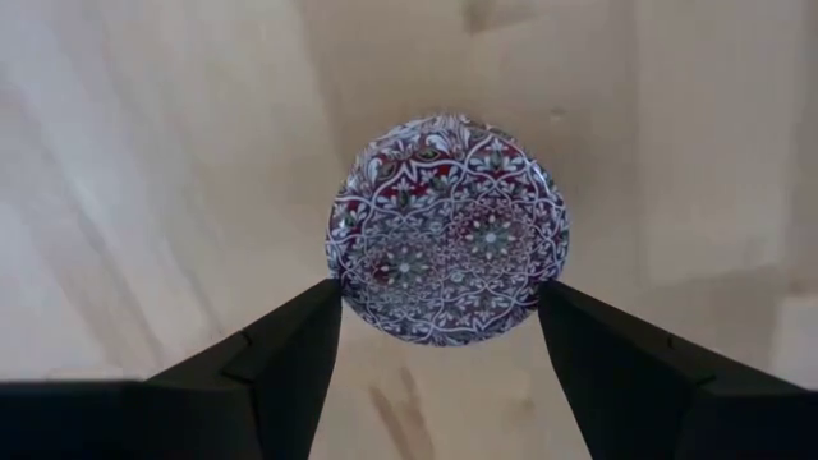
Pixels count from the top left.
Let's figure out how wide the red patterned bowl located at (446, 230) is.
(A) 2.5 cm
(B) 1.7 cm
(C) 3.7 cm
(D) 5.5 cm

(D)

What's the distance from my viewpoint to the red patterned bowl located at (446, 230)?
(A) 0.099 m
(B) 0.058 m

(A)

